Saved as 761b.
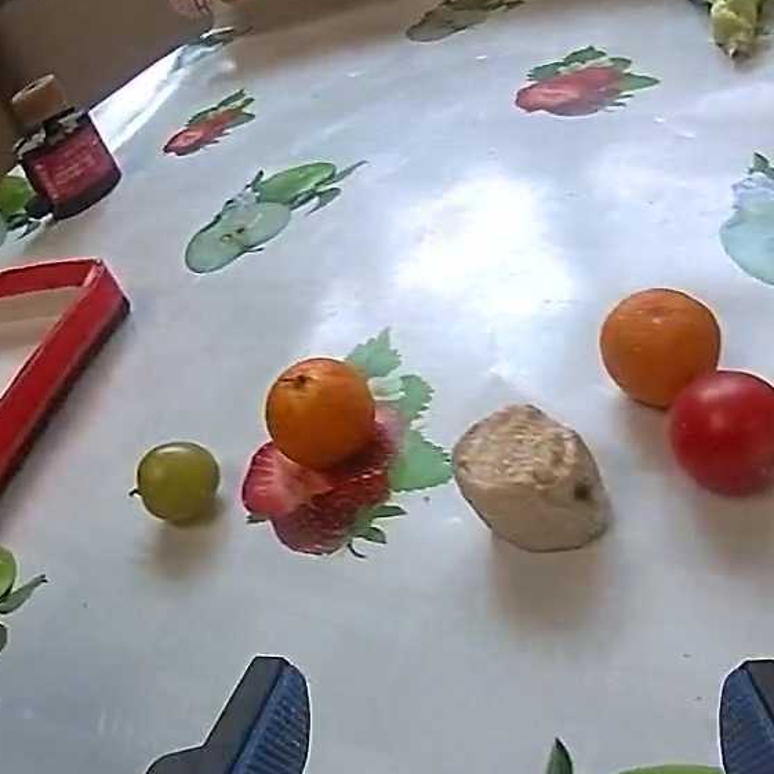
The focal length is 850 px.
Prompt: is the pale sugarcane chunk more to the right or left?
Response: Right.

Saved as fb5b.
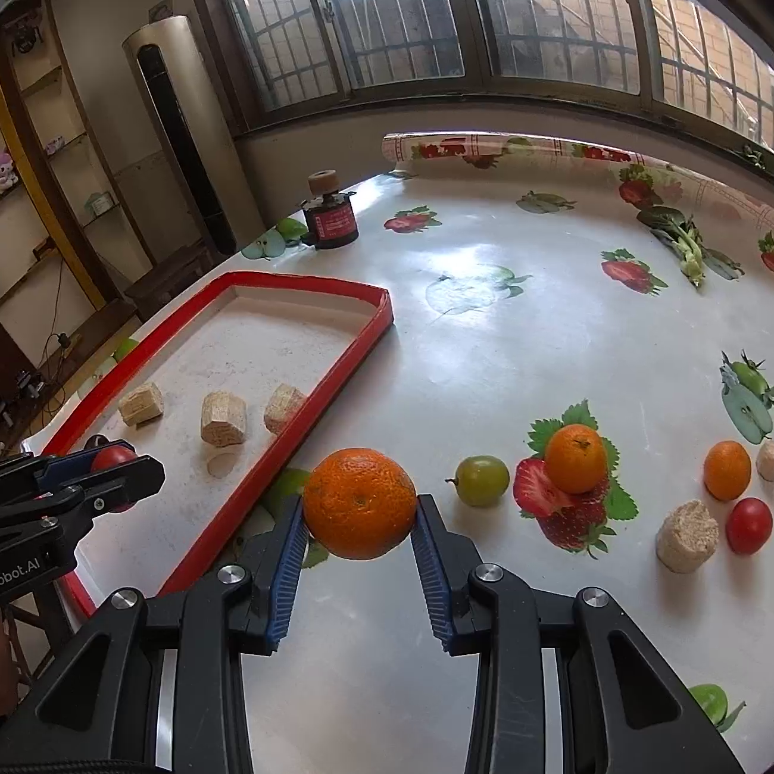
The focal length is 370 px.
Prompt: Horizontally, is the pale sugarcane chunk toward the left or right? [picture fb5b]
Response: Left.

